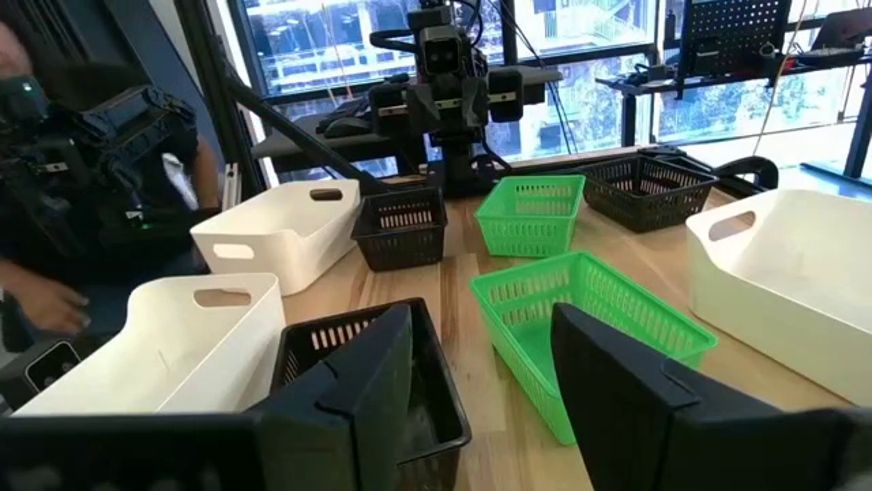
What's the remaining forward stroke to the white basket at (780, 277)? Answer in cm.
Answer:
27.3 cm more.
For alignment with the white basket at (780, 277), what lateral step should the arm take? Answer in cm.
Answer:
Probably 29.8 cm right.
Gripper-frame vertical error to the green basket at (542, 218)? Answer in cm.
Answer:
It's 8.6 cm down in the gripper's frame.
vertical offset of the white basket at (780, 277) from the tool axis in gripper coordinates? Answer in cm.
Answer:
The gripper should go 11.2 cm down.
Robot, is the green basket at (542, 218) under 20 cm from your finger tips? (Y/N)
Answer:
N
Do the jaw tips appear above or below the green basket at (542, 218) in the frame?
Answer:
The jaw tips appear below the green basket at (542, 218) in the frame.
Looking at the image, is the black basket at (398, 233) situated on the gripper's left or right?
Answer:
Left, I think.
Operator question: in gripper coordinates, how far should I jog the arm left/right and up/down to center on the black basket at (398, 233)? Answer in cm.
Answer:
You'd move 6.2 cm left and 10.7 cm down.
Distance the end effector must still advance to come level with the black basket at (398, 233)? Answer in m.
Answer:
Close to 0.381 m.
